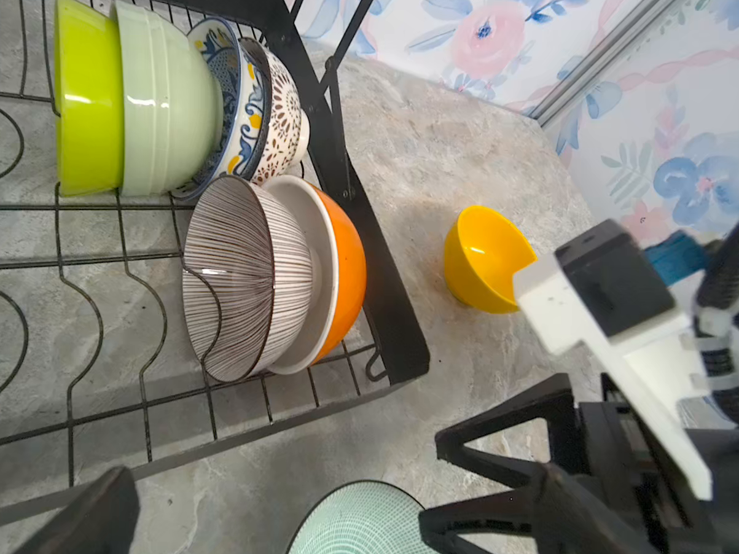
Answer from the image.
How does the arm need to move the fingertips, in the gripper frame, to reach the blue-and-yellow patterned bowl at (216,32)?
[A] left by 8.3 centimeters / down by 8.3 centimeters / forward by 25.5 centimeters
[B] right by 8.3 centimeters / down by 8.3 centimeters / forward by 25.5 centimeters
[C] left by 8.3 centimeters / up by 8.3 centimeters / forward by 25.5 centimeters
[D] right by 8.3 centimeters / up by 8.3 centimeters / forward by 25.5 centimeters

[C]

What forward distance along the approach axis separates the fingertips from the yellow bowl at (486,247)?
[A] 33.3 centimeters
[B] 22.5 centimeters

[A]

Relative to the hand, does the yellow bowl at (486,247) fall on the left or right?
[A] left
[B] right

[B]

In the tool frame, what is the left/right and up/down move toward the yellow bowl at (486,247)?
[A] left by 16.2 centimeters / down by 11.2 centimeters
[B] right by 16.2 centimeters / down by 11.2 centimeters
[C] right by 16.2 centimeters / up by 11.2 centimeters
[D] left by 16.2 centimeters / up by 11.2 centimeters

[B]

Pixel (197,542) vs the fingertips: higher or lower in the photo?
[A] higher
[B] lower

[B]

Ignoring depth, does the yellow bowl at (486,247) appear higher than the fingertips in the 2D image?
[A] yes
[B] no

[A]

